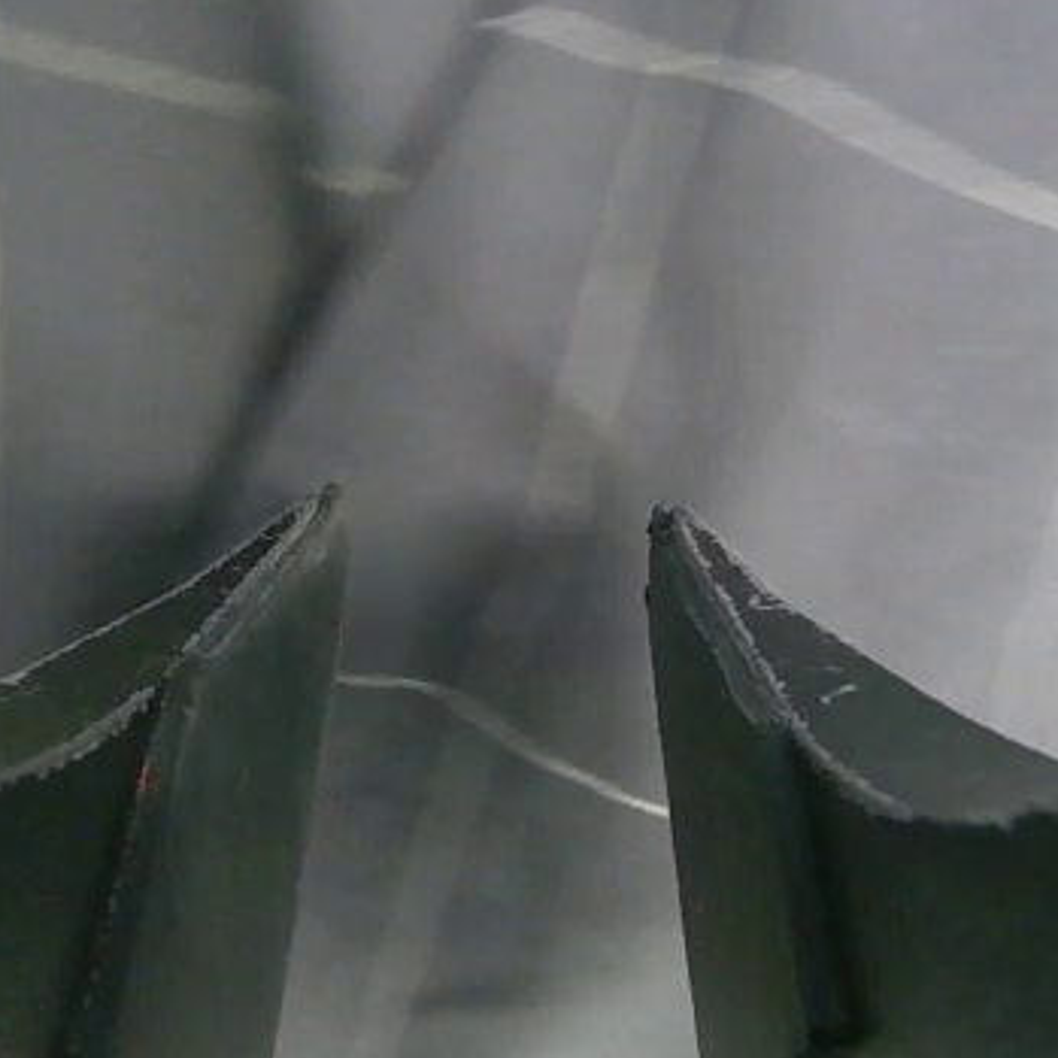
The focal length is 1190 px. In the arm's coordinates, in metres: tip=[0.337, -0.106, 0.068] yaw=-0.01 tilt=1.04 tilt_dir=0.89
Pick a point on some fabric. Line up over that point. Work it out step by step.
Fabric: at (935, 195)
Spot straight below the gripper: (358, 489)
Error right in the image: about 0.078 m
Error up in the image: about 0.043 m
Image right, in the arm's axes = (cos(yaw), sin(yaw)) = (cos(-0.01), sin(-0.01)) = (1.000, -0.010)
Image up, in the arm's axes = (-sin(yaw), cos(yaw)) = (0.010, 1.000)
Move = error right * image right + error up * image up = 0.078 * (1.000, -0.010) + 0.043 * (0.010, 1.000) = (0.078, 0.042) m
Target = tip + move = (0.337, -0.106) + (0.078, 0.042) = (0.415, -0.064) m
Distance to move = sqrt(0.078^2 + 0.042^2) = 0.089 m
Lined up before moving (within 0.02 m)? 0.089 >= 0.02, so no
